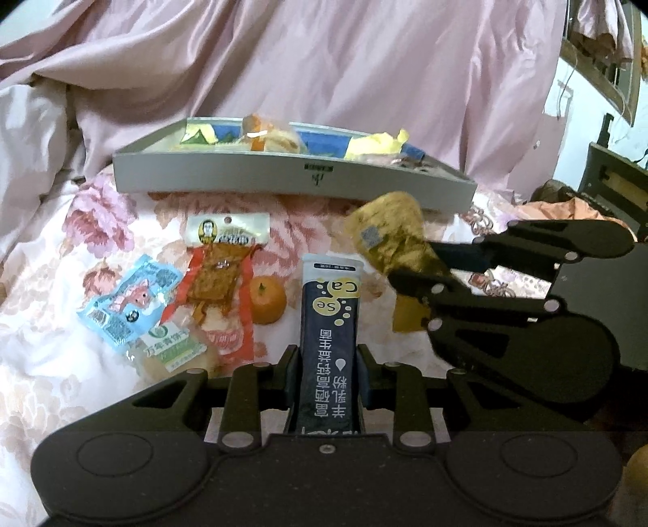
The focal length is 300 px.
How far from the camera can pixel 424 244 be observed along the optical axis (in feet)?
0.615

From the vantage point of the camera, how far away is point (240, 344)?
0.646 ft

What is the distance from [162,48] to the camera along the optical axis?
0.266 metres

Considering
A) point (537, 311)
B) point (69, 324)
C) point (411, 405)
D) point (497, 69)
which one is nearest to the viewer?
point (411, 405)

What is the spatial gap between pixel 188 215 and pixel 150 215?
41 millimetres

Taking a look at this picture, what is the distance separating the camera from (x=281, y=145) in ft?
0.774

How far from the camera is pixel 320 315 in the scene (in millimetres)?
156

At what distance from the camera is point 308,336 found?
0.147m

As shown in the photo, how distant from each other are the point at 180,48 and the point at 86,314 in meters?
0.371

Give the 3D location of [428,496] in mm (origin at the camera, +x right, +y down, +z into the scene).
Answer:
(19, 40, 43)

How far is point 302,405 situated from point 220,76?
544 millimetres

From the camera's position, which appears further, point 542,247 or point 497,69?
point 497,69

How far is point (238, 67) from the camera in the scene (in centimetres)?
43.9

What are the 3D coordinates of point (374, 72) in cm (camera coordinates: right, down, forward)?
(8.7, -38.5, 46.4)

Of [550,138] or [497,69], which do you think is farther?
[550,138]

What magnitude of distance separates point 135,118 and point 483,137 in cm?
70.7

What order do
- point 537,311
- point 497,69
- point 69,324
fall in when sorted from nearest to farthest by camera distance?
point 537,311 → point 69,324 → point 497,69

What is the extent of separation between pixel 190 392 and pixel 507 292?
329 millimetres

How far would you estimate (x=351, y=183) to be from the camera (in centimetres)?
24.7

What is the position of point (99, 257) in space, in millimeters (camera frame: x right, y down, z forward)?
(-216, -21, 226)

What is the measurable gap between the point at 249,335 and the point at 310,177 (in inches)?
5.25

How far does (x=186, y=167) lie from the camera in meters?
0.213
